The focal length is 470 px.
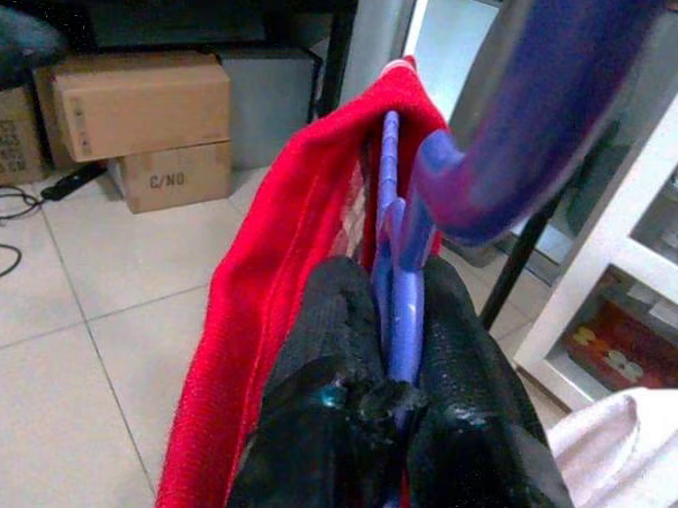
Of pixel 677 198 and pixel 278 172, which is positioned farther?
pixel 677 198

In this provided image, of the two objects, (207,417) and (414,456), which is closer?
(414,456)

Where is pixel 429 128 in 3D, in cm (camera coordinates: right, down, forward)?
(2.7, -3.7, 13.4)

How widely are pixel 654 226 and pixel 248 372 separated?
3.336 feet

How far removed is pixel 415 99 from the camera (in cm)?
13.5

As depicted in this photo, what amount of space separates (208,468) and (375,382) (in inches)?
1.71

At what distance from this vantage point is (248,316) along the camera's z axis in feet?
0.363

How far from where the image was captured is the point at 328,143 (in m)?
0.126

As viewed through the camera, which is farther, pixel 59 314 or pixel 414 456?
pixel 59 314

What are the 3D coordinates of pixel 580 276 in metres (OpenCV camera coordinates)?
(0.498, 0.046, 0.936)

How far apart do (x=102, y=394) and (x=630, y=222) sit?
3.561 ft

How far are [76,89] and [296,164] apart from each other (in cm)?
125.6

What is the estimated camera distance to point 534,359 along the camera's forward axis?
1073mm

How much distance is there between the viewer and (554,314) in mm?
999

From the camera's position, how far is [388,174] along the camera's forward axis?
123mm

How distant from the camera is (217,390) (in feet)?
0.305

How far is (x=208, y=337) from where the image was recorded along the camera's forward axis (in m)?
0.101
